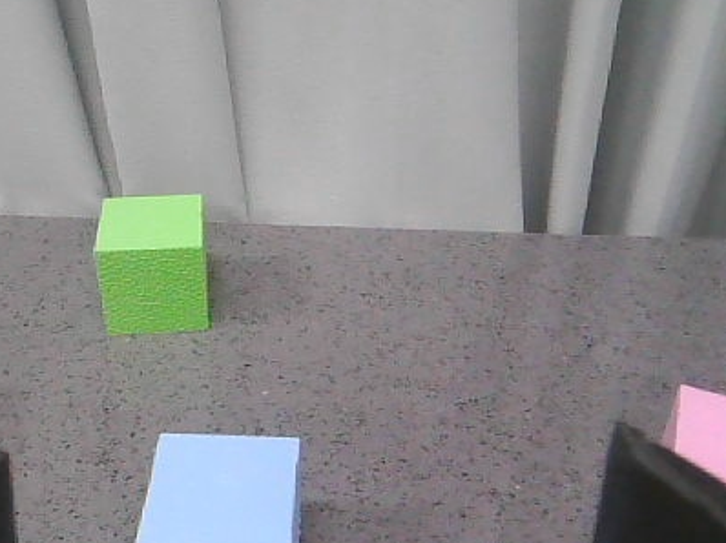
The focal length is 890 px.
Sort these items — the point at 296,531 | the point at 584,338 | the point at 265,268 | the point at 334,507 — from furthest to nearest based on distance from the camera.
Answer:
1. the point at 265,268
2. the point at 584,338
3. the point at 334,507
4. the point at 296,531

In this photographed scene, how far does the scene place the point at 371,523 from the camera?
0.42m

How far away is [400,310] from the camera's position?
563 mm

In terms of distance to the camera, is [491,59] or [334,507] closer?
[334,507]

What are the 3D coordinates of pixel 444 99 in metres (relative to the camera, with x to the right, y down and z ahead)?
(0.053, -0.113, 0.596)

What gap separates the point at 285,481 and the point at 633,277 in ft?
1.10

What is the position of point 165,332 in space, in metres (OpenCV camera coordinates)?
(-0.120, 0.037, 0.533)

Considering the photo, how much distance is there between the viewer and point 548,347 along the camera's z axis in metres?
0.54

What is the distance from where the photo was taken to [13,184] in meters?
0.63

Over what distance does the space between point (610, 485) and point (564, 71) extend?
0.53 m

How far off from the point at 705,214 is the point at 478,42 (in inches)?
9.28

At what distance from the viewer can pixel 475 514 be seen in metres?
0.43

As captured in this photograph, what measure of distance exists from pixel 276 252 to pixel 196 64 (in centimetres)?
13.5

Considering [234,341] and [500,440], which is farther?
[234,341]

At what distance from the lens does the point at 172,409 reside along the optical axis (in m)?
0.48

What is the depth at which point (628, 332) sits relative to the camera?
21.71 inches

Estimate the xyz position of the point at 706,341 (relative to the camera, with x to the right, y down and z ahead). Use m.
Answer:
(0.203, 0.042, 0.547)

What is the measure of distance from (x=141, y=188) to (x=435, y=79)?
0.21 meters

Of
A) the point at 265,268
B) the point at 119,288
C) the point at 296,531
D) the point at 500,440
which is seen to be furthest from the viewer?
the point at 265,268

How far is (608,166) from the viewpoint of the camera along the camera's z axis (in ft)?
2.15

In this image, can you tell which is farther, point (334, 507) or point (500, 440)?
point (500, 440)

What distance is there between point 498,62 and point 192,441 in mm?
333

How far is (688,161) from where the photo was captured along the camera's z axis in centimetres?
63.9
